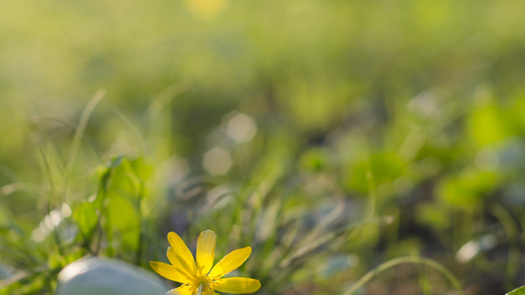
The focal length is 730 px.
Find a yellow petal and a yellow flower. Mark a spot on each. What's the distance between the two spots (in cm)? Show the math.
Yellow petal: at (237, 285), depth: about 20.3 cm
Yellow flower: at (205, 276), depth: about 20.2 cm
Gap across the image: about 0.9 cm
Depth gap = 20.3 - 20.2 = 0.1 cm
Straight-line distance = sqrt(gap across the image^2 + depth gap^2) = sqrt(0.9^2 + 0.1^2) = 0.9 cm
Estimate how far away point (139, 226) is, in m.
0.244
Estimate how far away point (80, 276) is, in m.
0.162
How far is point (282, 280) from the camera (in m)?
0.260
